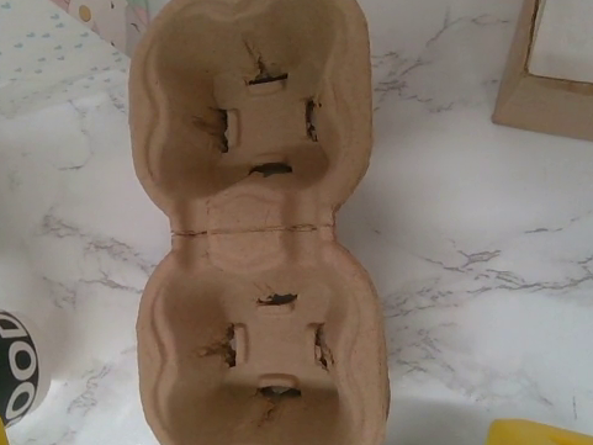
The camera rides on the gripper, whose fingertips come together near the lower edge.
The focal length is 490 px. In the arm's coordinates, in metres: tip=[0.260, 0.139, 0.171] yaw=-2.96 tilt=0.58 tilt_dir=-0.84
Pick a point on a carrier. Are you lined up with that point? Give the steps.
Carrier: at (261, 232)
Going straight down, the gripper lands at: (331, 359)
Gap right in the image: about -0.026 m
Gap up in the image: about 0.051 m
Image right, in the arm's axes = (cos(yaw), sin(yaw)) = (cos(-2.96), sin(-2.96)) = (-0.984, -0.181)
Image up, in the arm's axes = (-sin(yaw), cos(yaw)) = (0.181, -0.984)
Move = gap right * image right + gap up * image up = -0.026 * (-0.984, -0.181) + 0.051 * (0.181, -0.984) = (0.035, -0.045) m
Goal = tip + move = (0.260, 0.139) + (0.035, -0.045) = (0.295, 0.094) m
Length of the move = sqrt(0.035^2 + (-0.045)^2) = 0.057 m
Lined up (within 0.02 m)? 0.057 >= 0.02, so no
